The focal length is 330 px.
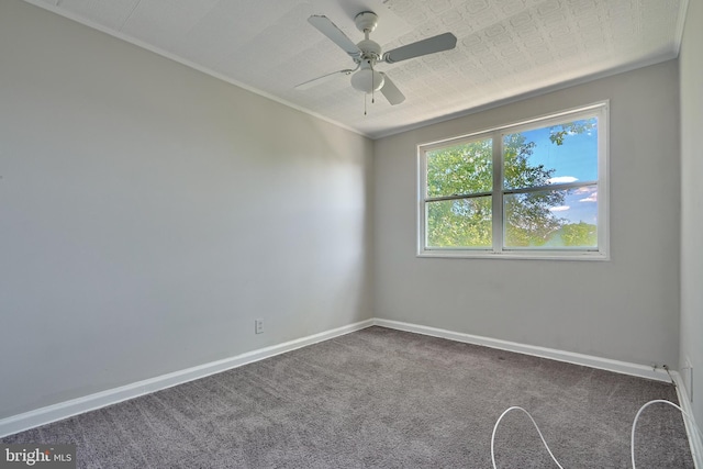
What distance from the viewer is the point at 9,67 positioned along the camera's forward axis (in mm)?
1874

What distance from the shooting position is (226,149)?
9.37ft

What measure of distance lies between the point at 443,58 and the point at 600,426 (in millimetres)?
2634

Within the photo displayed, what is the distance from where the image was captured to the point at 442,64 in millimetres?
2619

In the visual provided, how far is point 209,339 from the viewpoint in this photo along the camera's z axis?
2.71 m

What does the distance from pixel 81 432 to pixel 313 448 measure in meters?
1.32

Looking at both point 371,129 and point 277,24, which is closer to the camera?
point 277,24

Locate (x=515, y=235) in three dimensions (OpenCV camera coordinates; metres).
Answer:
(1.65, 0.01, 3.33)

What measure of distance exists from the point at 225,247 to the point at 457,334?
2.56 metres

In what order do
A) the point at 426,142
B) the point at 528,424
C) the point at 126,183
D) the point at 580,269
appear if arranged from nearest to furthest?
1. the point at 528,424
2. the point at 126,183
3. the point at 580,269
4. the point at 426,142

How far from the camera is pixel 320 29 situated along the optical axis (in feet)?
5.74

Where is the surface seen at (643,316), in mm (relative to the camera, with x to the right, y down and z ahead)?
(2290, 647, 2604)

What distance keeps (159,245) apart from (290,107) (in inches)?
72.9

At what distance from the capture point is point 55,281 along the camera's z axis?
6.57 feet

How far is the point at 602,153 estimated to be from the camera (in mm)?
2822

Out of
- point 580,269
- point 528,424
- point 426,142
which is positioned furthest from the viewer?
point 426,142

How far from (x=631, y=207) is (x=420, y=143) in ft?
7.04

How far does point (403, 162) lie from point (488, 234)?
1369mm

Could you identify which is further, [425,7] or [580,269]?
[580,269]

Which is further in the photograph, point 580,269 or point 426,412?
point 580,269

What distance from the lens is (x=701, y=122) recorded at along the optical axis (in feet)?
5.22

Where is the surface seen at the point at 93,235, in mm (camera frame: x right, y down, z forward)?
(-1664, 7, 2143)

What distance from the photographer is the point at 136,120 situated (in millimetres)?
2348
